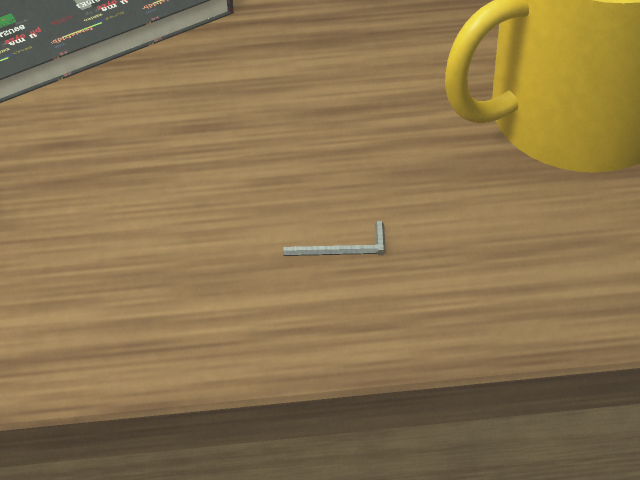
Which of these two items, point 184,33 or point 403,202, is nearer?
point 403,202

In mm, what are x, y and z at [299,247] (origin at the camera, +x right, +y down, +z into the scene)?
(-9, 3, 645)

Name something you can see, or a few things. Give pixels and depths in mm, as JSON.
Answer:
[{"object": "mug", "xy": [558, 79], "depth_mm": 642}]

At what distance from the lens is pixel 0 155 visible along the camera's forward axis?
2.269 ft

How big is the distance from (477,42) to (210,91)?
6.00 inches

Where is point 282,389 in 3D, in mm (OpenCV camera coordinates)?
(-15, 61, 598)

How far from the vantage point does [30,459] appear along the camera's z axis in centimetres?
60.7

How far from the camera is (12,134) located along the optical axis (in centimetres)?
70.1

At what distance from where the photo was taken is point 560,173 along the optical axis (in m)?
0.678

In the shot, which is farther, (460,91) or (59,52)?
(59,52)

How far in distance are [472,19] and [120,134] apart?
0.598 feet

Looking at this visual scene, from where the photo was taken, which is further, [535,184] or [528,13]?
[535,184]

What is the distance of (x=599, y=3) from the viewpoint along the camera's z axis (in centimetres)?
60.5

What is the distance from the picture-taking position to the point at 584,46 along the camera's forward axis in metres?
0.624

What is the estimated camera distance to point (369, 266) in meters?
0.642

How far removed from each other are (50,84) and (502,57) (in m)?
0.223

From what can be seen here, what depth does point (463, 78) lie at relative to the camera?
0.639m

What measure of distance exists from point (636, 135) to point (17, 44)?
0.302 metres
